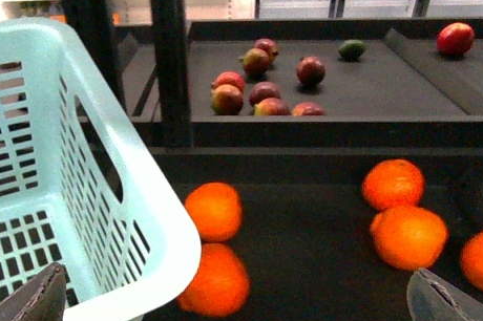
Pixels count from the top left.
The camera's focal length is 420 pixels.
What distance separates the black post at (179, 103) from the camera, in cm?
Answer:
51.5 cm.
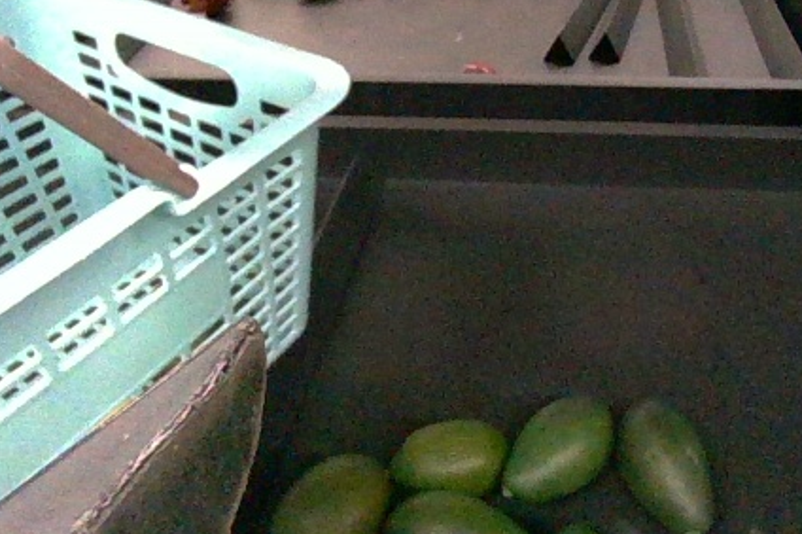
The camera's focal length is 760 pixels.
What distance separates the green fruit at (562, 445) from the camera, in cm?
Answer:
51.7 cm.
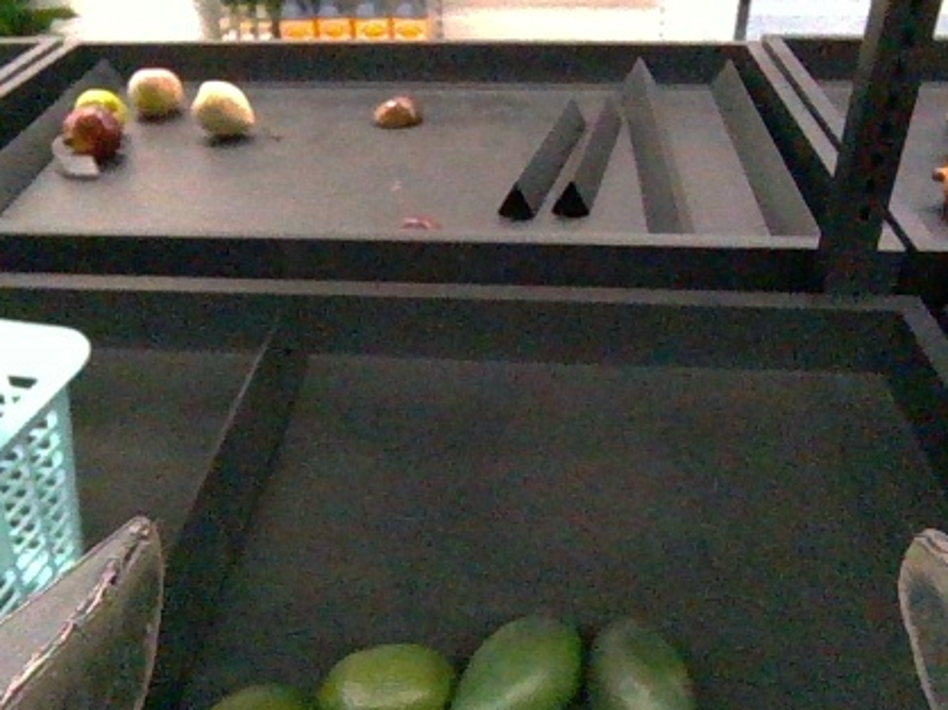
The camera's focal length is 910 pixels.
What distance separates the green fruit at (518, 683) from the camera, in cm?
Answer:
51.3 cm.
